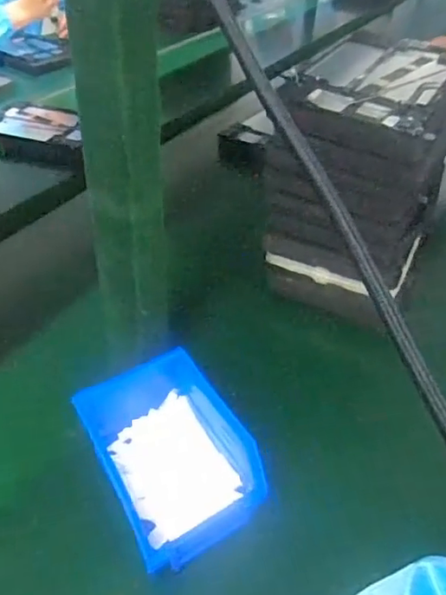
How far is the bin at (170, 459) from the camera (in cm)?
46.0
